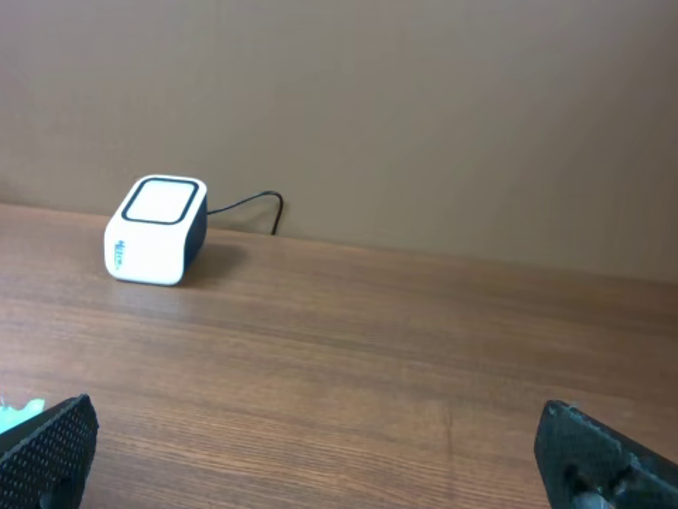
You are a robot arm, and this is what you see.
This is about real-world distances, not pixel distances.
(1) Please estimate how far pixel x=216, y=235 lies from pixel x=459, y=398. Roughly is fine.
Solution: 387 millimeters
(2) Please estimate how far pixel x=249, y=136 lies from pixel x=588, y=474. Roughly is fine.
Solution: 570 millimeters
(3) Please estimate how far pixel x=348, y=416 lies from pixel x=548, y=137. Roughly is fine.
Solution: 416 millimeters
(4) Compute the depth of pixel x=548, y=137 in camera coordinates. Roughly is fine.
Solution: 559 millimeters
(5) Pixel x=588, y=474 or pixel x=216, y=235, farther from camera?
Solution: Pixel x=216, y=235
(6) What is the distance between the camera and pixel x=606, y=222? Roughly is fine.
Solution: 596 millimeters
(7) Find the distance between pixel x=459, y=398 and the camera. Roughly is fine.
Solution: 380 millimeters
